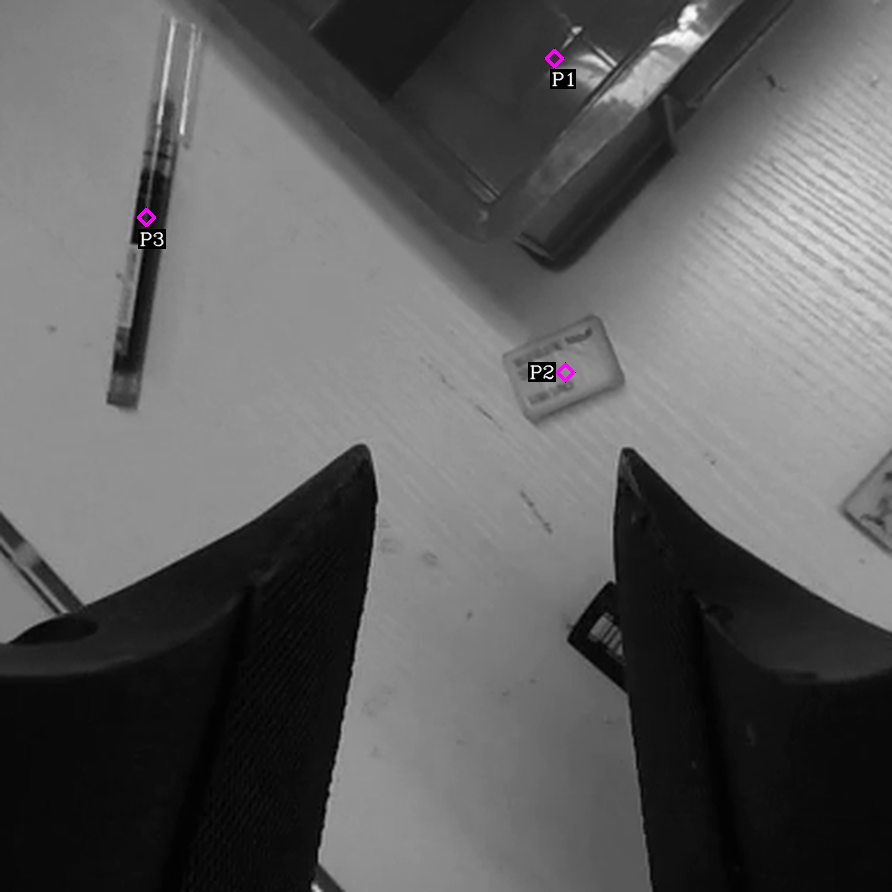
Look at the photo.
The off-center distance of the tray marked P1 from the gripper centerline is 13 mm right.
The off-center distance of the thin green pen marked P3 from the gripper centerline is 134 mm left.
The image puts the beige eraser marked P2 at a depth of 280 mm.
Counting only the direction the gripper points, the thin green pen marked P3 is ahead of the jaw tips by 165 mm.
